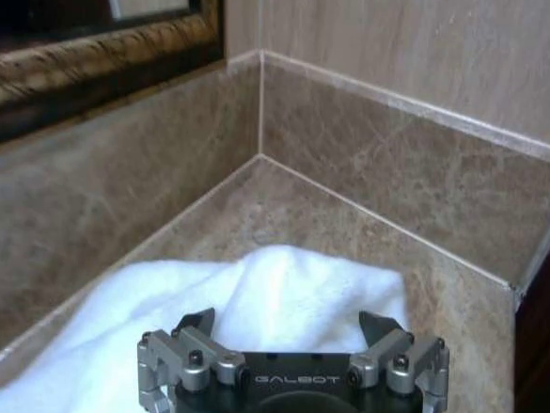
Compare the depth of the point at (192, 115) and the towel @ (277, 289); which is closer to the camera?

Closer: the towel @ (277, 289)

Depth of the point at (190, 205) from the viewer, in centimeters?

Its depth is about 40.2 centimeters.

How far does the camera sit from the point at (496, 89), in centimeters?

Close to 31.4 centimeters.

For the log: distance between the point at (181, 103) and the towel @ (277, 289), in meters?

~0.227 meters

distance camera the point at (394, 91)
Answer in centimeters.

About 37.0 centimeters.

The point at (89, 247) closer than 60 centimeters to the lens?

yep

